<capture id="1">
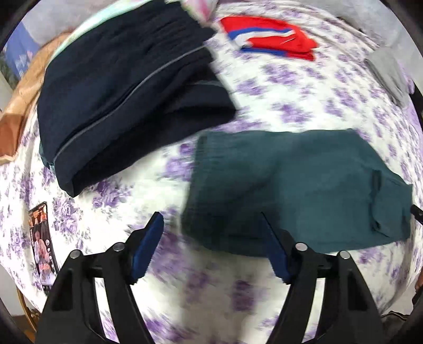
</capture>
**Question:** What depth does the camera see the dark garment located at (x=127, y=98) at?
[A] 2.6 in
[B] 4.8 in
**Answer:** [B] 4.8 in

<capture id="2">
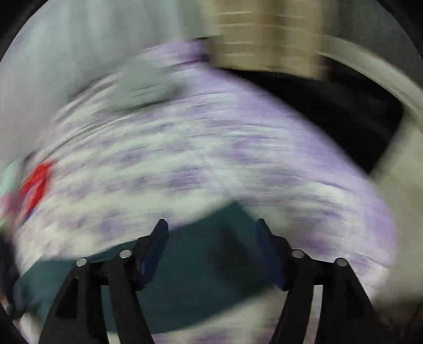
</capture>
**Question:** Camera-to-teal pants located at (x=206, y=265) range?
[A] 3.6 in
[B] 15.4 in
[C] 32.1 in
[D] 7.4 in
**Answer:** [D] 7.4 in

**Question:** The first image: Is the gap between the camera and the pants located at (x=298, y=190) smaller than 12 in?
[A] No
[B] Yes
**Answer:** [B] Yes

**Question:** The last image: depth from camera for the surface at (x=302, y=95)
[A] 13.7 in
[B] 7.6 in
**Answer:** [A] 13.7 in

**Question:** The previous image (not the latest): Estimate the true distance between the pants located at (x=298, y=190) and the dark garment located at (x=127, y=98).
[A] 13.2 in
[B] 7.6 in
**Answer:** [B] 7.6 in

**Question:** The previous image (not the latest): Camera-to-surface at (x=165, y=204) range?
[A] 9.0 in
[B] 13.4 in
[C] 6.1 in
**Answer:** [C] 6.1 in

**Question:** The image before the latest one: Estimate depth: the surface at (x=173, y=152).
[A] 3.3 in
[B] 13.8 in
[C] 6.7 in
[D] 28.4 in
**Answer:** [C] 6.7 in

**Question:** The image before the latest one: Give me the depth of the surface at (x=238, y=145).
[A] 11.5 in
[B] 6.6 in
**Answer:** [B] 6.6 in

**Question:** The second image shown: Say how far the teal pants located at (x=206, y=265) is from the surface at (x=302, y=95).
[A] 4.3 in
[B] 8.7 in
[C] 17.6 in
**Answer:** [C] 17.6 in

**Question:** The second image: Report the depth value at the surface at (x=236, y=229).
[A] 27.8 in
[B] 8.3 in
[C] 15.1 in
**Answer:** [B] 8.3 in

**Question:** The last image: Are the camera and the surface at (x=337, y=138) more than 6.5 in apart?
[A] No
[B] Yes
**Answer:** [B] Yes

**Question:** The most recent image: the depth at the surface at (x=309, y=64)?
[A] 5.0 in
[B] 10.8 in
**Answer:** [B] 10.8 in

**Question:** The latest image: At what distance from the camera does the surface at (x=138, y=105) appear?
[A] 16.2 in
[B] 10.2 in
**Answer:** [A] 16.2 in

